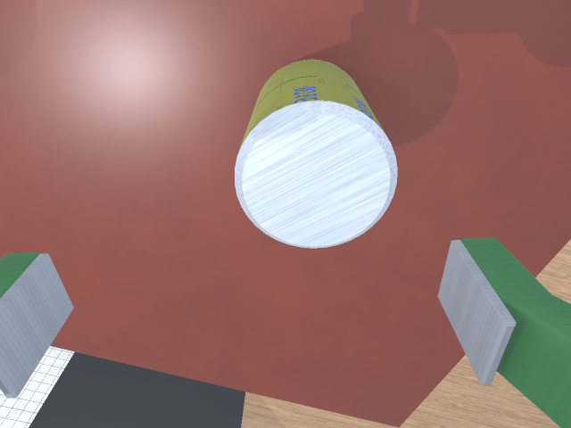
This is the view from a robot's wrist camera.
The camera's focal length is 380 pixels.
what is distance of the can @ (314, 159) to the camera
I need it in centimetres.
16.2 cm
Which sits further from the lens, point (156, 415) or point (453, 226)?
Point (156, 415)
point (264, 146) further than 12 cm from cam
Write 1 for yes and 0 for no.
1
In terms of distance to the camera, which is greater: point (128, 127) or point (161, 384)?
Point (161, 384)
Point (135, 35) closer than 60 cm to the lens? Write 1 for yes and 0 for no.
1
